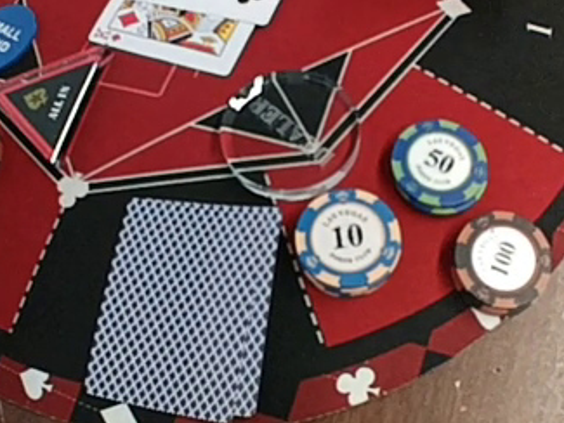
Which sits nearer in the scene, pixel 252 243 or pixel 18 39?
pixel 252 243

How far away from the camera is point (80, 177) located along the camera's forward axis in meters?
0.258

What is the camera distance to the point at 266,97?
0.256 metres

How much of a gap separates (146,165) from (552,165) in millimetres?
180

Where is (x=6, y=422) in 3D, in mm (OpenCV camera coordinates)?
(-119, 90, 221)

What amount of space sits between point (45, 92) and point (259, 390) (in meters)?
0.179

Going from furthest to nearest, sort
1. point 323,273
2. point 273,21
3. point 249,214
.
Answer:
point 273,21
point 249,214
point 323,273

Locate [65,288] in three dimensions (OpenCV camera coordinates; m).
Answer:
(-0.093, 0.033, 0.238)

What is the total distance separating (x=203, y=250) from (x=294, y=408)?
0.073 m

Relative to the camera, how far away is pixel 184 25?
28.3cm

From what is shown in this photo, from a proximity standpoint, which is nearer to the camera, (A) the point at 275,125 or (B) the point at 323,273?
(B) the point at 323,273

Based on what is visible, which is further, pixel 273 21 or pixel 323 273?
pixel 273 21

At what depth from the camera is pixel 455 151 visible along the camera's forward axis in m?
0.232

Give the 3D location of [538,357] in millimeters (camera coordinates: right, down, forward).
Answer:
(100, 58, 209)

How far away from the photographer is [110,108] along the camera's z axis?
0.271 metres

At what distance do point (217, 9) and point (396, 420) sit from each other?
0.691ft

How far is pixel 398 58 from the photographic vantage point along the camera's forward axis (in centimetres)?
26.5

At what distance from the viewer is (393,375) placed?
211 mm

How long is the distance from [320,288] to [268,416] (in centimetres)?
5.3

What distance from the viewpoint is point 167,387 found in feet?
0.711

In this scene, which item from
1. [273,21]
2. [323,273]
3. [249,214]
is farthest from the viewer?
[273,21]

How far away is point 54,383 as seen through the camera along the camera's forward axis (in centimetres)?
22.3
